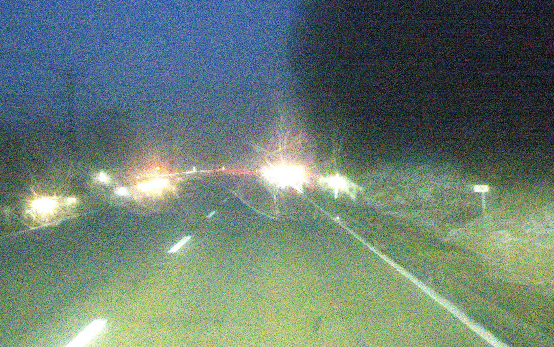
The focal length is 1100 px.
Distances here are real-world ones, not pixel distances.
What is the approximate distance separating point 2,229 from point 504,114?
15.1 meters

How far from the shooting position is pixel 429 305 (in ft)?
38.7

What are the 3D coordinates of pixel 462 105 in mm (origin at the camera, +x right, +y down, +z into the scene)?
(6274, -2281, 37231)

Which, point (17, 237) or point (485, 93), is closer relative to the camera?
point (17, 237)

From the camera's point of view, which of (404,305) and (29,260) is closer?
(404,305)

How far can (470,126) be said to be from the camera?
35241mm

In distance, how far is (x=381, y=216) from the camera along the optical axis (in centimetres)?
2763

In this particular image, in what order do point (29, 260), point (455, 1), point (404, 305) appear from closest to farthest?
point (404, 305) → point (29, 260) → point (455, 1)

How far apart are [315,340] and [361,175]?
109 ft

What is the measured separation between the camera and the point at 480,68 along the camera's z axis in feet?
110

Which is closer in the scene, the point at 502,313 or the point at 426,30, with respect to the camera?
the point at 502,313

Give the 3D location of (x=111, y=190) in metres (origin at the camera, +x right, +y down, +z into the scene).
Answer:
(-6.35, 0.64, 42.28)

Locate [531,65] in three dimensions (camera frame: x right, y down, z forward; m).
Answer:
(6.59, -2.79, 28.62)

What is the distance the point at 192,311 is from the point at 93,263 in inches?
208

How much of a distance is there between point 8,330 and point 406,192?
2799 centimetres

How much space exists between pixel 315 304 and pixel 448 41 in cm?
2853

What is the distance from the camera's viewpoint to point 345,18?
4818cm

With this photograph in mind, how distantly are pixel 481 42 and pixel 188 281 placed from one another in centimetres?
2086

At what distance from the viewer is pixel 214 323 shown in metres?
10.3

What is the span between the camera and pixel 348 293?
40.6 ft

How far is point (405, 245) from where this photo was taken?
1908cm

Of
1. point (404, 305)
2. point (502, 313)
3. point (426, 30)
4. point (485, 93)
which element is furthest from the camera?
point (426, 30)

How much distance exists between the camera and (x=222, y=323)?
406 inches
